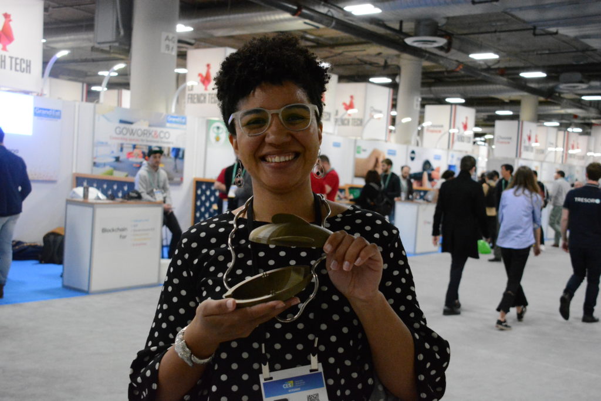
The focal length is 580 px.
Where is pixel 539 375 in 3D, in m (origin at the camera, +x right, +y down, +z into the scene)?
(1.80, 1.31, 4.35)

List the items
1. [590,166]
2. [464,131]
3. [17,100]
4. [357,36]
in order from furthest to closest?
[464,131] > [357,36] > [17,100] > [590,166]

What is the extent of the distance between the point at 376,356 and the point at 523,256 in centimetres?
492

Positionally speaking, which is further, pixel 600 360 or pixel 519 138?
pixel 519 138

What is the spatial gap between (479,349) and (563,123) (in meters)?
26.2

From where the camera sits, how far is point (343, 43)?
50.5 ft

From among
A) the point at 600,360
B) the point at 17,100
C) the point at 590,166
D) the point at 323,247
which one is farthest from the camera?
the point at 17,100

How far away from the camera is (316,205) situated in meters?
1.32

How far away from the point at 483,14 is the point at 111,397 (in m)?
11.3

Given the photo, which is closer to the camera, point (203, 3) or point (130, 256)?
point (130, 256)

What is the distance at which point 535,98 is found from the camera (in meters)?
19.8

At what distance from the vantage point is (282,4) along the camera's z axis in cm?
899

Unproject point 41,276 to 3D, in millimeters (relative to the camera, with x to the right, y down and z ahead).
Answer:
(-3095, 911, 6910)

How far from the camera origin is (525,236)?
18.6ft

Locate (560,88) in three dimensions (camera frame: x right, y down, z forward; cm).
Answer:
(762, -327, 1694)

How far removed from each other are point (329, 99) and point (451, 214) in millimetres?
6784

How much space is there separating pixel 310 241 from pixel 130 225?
576 centimetres

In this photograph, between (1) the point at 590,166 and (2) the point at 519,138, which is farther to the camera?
(2) the point at 519,138

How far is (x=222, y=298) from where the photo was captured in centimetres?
111

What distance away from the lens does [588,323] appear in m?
6.14

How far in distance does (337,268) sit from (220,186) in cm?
651

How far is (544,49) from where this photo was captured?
50.1 ft

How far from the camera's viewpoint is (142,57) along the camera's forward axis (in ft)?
28.7
